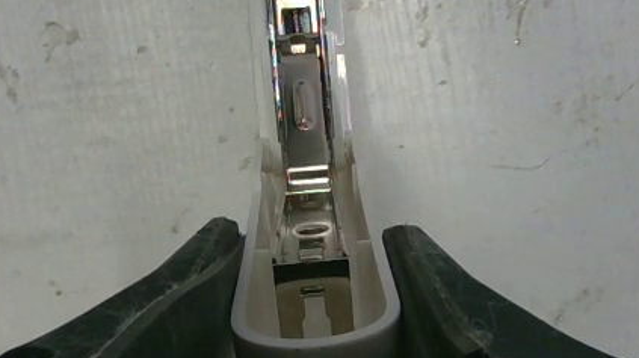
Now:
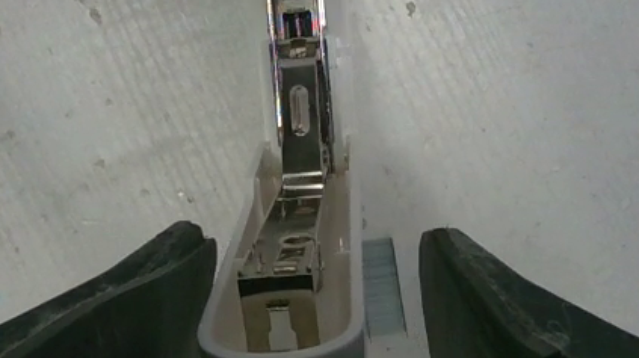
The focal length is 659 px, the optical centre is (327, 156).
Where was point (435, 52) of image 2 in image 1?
hidden
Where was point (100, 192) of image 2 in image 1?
out of view
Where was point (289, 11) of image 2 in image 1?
moved
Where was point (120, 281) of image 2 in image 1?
on the gripper
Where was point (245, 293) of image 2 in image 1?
moved
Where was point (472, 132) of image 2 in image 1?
hidden
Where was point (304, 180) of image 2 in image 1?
moved
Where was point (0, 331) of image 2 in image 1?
on the gripper
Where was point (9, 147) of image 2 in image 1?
out of view
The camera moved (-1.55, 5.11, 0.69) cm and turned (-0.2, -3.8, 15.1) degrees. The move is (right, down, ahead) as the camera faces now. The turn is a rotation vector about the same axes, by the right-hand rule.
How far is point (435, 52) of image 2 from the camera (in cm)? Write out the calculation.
In image 1: hidden, so can't triangulate
Depth ≈ 21.3 cm
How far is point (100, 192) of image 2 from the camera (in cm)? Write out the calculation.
In image 1: out of view, so can't triangulate
Depth ≈ 22.2 cm
